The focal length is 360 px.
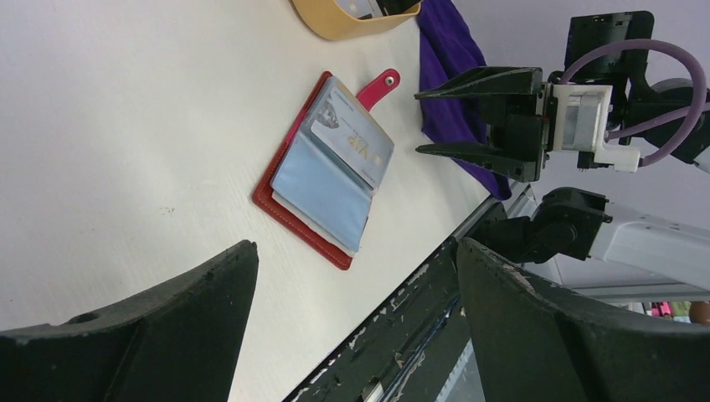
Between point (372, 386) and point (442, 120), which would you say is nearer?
point (372, 386)

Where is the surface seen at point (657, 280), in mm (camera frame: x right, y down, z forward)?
(531, 139, 640)

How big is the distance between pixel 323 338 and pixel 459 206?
28.7 cm

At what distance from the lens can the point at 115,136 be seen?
0.198 m

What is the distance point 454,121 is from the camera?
524 mm

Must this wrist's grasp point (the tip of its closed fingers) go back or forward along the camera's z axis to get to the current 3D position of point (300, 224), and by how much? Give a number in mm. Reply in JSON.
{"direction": "forward", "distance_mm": 127}

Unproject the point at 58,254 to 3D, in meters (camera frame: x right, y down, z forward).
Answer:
(-0.144, 0.025, 0.170)

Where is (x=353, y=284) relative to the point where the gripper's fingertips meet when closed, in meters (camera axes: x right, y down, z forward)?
(-0.004, 0.052, 0.162)

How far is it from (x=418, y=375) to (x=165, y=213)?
0.883 feet

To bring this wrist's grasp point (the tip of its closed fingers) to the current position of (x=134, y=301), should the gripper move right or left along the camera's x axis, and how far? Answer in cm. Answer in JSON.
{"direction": "left", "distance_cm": 5.2}

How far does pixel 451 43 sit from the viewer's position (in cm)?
55.2

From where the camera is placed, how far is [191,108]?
235 millimetres

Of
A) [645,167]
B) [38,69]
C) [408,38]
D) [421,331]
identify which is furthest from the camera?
[645,167]

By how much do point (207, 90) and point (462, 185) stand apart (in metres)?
0.370

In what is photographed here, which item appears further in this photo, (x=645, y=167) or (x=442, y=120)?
(x=645, y=167)

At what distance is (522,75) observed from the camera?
0.313 metres

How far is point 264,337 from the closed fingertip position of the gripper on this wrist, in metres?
0.131

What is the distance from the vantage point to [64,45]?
0.623ft

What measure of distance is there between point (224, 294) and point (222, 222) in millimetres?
134

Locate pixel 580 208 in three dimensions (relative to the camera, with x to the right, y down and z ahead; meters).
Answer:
(0.248, 0.007, 0.406)

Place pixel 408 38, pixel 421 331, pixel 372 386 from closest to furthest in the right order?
1. pixel 372 386
2. pixel 421 331
3. pixel 408 38

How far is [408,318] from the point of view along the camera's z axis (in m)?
0.356

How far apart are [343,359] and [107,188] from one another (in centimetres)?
20.2

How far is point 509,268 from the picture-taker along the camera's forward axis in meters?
0.105

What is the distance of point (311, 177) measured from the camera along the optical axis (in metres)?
0.288

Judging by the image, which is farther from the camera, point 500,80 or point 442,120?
point 442,120

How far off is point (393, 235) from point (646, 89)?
0.898 feet
